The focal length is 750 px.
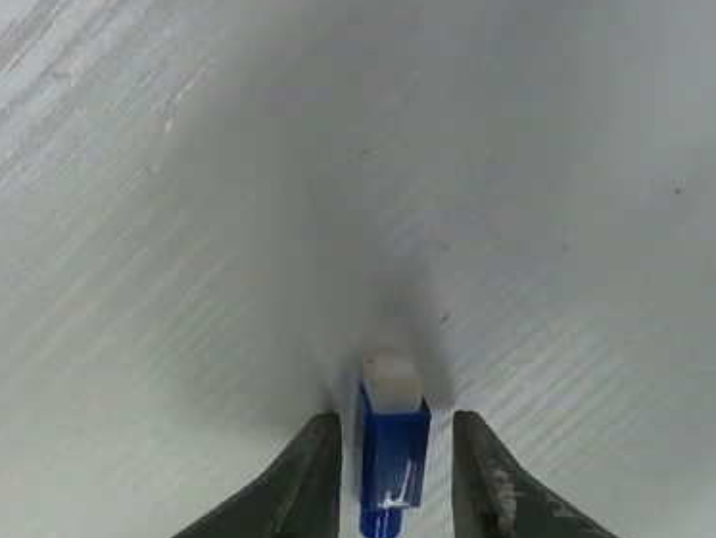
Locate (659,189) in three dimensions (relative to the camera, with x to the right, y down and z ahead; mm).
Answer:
(57, -15, 139)

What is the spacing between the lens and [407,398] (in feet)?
0.452

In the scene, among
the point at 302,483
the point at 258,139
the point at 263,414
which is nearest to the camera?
the point at 302,483

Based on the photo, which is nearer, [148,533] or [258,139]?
[258,139]

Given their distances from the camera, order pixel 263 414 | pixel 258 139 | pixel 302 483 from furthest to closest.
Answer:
pixel 263 414 > pixel 258 139 > pixel 302 483

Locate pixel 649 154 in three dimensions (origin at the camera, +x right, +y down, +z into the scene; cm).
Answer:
(5.3, -2.1, 13.6)

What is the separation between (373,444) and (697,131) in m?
0.083

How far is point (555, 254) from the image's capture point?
141mm

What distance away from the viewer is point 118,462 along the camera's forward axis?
0.145 meters

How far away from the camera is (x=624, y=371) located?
0.506ft

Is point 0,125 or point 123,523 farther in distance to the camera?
point 123,523

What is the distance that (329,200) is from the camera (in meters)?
0.131

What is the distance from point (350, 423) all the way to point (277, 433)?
0.015 metres

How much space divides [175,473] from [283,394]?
1.08 inches

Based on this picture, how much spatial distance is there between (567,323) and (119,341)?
8.5cm

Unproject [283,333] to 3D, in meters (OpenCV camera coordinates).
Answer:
(-0.014, 0.012, 0.139)

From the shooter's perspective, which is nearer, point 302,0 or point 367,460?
point 302,0

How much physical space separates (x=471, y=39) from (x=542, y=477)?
0.095m

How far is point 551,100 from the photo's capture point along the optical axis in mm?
129

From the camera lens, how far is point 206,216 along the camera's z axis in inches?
5.06

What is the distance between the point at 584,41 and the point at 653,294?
0.174ft

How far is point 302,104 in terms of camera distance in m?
0.124

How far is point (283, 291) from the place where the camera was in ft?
0.446
